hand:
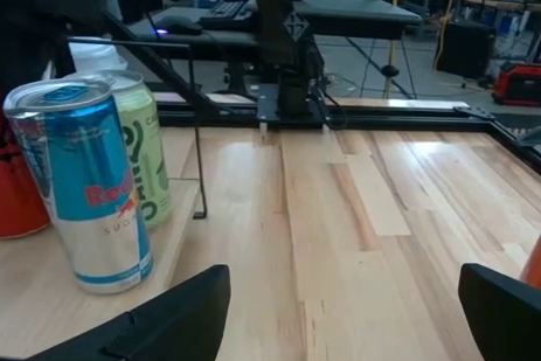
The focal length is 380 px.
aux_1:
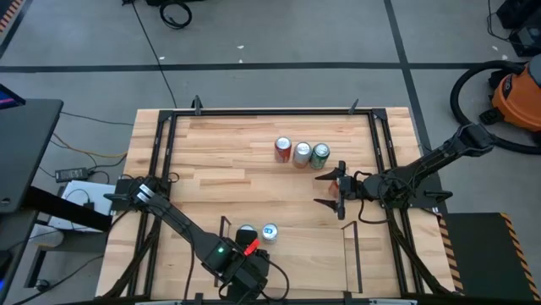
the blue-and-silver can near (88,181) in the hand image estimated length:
138mm
